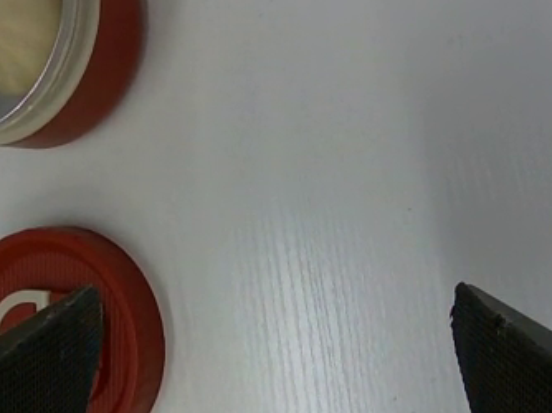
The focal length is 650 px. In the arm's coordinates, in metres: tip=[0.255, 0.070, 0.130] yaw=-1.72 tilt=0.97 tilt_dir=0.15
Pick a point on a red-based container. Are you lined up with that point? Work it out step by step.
Red-based container: at (88, 75)
Spot straight below the gripper: (394, 271)
Offset right in the picture ~ -0.122 m
Offset up in the picture ~ 0.083 m
Picture right, in the arm's axes = (cos(yaw), sin(yaw)) = (cos(-1.72), sin(-1.72)) = (-0.149, -0.989)
Picture up, in the arm's axes = (-sin(yaw), cos(yaw)) = (0.989, -0.149)
Move = offset right * picture right + offset up * picture up = -0.122 * (-0.149, -0.989) + 0.083 * (0.989, -0.149) = (0.100, 0.108) m
Goal = tip + move = (0.255, 0.070) + (0.100, 0.108) = (0.355, 0.178) m
Length of the move = sqrt(0.100**2 + 0.108**2) = 0.147 m
Lined up (within 0.02 m)? 0.147 >= 0.02, so no
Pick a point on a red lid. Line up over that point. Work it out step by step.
Red lid: at (32, 266)
Spot straight below the gripper: (394, 271)
Offset right in the picture ~ -0.176 m
Offset up in the picture ~ -0.001 m
Picture right, in the arm's axes = (cos(yaw), sin(yaw)) = (cos(-1.72), sin(-1.72)) = (-0.149, -0.989)
Picture up, in the arm's axes = (-sin(yaw), cos(yaw)) = (0.989, -0.149)
Move = offset right * picture right + offset up * picture up = -0.176 * (-0.149, -0.989) + (-0.001) * (0.989, -0.149) = (0.025, 0.174) m
Goal = tip + move = (0.255, 0.070) + (0.025, 0.174) = (0.280, 0.244) m
Length of the move = sqrt(0.025**2 + 0.174**2) = 0.176 m
Lined up before moving (within 0.02 m)? 0.176 >= 0.02, so no
